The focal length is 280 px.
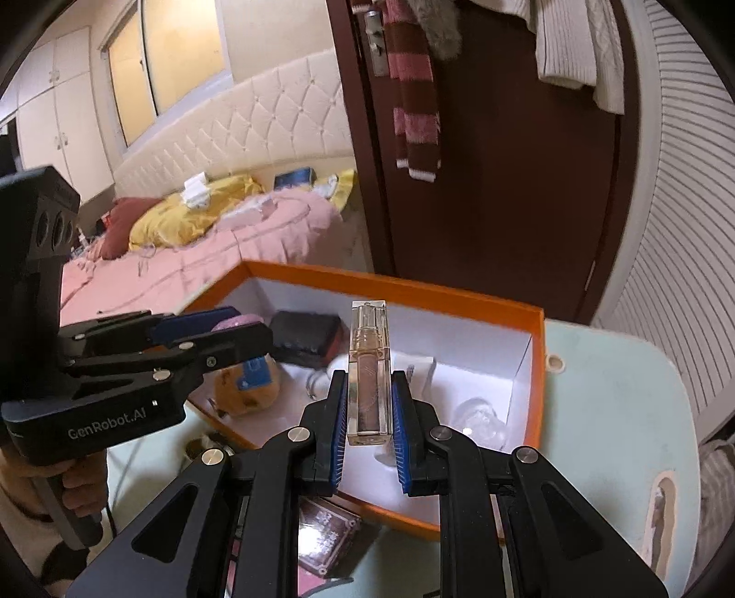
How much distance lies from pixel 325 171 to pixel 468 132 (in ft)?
1.33

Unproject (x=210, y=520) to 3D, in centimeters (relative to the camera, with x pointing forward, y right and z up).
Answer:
(4.1, -3.4, -4.6)

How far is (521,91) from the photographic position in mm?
403

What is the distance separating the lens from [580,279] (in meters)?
0.63

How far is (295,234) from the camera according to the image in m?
0.56

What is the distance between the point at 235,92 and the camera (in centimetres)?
61.7

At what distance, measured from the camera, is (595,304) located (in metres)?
0.65

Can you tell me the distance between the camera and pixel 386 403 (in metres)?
0.10

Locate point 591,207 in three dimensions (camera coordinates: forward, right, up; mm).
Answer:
(497, 554, 247)

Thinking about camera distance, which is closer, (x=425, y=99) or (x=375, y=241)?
(x=425, y=99)

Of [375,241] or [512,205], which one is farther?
[375,241]

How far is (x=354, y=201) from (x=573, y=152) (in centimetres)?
60.7

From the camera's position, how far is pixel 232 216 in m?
0.56

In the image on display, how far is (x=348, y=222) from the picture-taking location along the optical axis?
75.5 cm

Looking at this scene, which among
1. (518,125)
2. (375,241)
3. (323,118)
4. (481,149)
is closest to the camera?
(518,125)

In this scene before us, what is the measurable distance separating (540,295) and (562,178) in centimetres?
35.3

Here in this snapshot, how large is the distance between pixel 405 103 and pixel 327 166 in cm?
32.4
